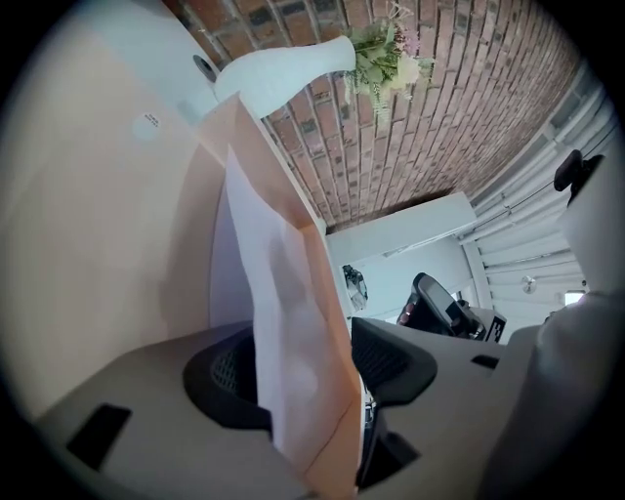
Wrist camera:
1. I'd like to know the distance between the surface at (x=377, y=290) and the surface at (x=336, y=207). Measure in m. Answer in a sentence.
The segment joining the surface at (x=377, y=290) and the surface at (x=336, y=207) has a length of 1.754 m.
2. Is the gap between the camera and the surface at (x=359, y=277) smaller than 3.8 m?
yes
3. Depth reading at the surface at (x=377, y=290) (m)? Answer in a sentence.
The distance from the camera to the surface at (x=377, y=290) comes out to 2.114 m.
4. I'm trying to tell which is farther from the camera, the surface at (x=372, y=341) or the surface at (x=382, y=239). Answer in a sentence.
For the surface at (x=372, y=341) versus the surface at (x=382, y=239), the deeper object is the surface at (x=382, y=239).
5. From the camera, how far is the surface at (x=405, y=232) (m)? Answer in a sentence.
The estimated depth of the surface at (x=405, y=232) from the camera is 0.956 m.
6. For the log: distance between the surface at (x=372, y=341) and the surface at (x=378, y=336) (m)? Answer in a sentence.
The vector from the surface at (x=372, y=341) to the surface at (x=378, y=336) has a length of 0.006 m.
